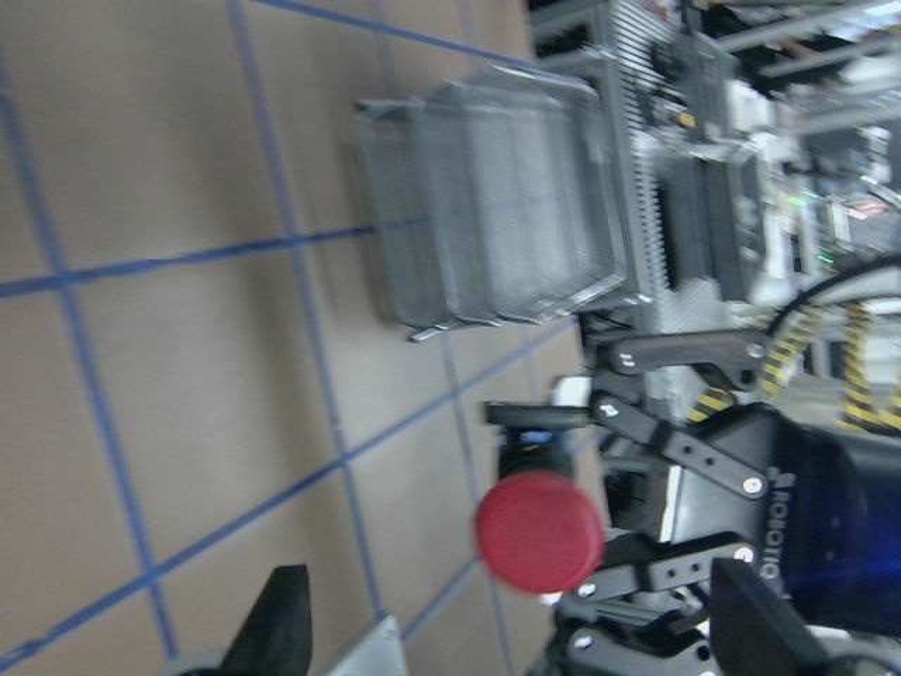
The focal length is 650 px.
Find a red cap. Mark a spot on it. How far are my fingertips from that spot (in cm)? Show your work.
Where the fingertips would meet: pixel (505, 574), depth ≈ 16.0 cm
Red cap: pixel (539, 531), depth ≈ 20.9 cm
Ahead = object depth − fingertip depth = 20.9 − 16.0 = 4.9 cm
Right of the fingertips ≈ 1.5 cm
Down from the fingertips ≈ 0.4 cm
Straight-line distance = √(ahead² + right² + down²) = √(4.9² + 1.5² + 0.4²) = 5.1 cm
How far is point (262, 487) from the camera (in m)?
0.502
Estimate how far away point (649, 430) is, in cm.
23.9
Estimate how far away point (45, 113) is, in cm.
41.2
